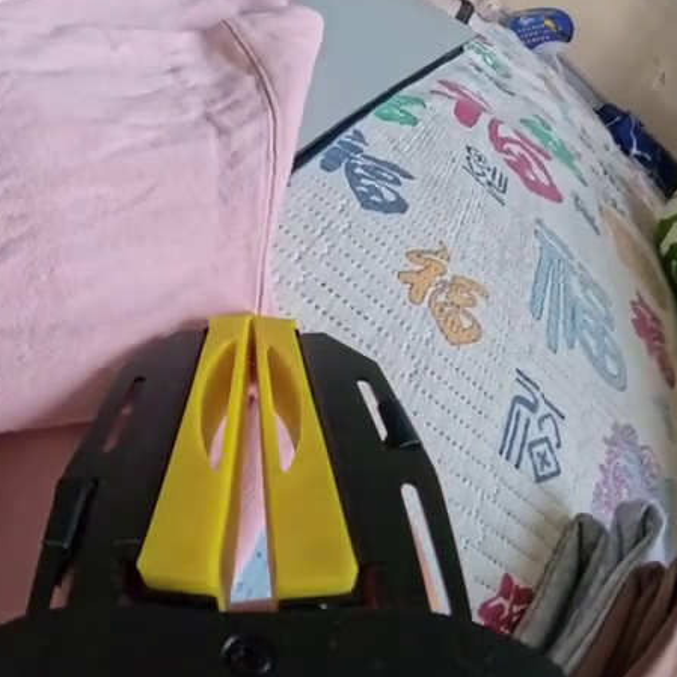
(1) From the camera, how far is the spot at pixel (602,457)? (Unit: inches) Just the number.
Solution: 18.2
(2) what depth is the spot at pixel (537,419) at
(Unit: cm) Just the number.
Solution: 41.9
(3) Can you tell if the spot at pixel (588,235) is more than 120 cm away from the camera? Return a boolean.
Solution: false
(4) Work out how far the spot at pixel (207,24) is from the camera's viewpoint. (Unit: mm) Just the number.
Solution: 410
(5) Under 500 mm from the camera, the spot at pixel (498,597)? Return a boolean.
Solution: true
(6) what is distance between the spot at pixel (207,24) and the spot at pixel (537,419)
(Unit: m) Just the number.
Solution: 0.573
